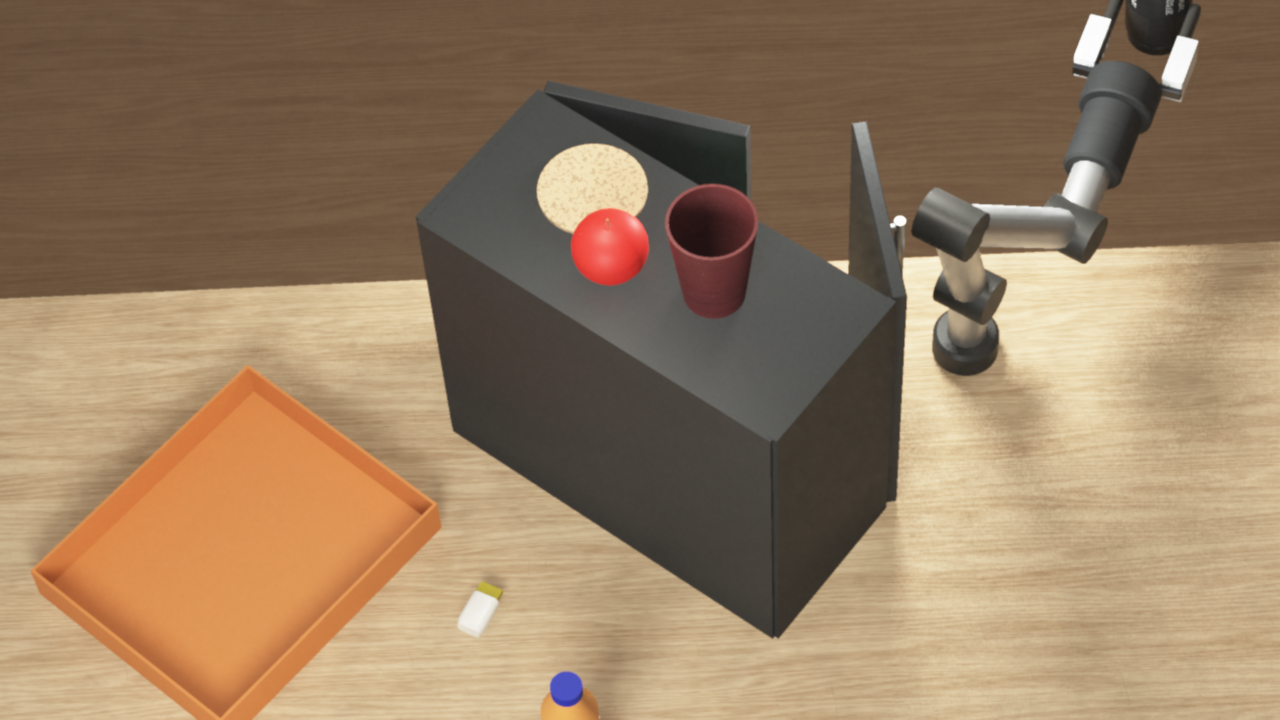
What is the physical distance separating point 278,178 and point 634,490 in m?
1.67

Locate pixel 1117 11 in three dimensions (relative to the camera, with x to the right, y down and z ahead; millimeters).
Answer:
(493, -360, 3291)

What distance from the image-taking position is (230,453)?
128.08 inches

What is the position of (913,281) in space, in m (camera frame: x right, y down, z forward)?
(0.286, -0.082, 3.337)

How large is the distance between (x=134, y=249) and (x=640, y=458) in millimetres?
1722

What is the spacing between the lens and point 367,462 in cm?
320.6

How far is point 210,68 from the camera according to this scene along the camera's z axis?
472.3cm

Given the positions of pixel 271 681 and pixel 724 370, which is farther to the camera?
pixel 271 681

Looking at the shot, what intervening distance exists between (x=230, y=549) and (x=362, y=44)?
5.506 feet

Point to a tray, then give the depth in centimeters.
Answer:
[237,550], 319.1 centimeters

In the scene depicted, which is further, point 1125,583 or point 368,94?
point 368,94

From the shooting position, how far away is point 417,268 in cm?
451.4

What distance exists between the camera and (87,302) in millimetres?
3365

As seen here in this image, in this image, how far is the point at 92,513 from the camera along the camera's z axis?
3.17 meters

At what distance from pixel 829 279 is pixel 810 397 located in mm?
128

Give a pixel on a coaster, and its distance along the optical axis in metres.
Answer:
[590, 184], 2.957 metres

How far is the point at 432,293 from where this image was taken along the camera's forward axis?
3.04 metres

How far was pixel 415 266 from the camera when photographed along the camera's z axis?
451.6cm

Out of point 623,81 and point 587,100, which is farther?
point 623,81
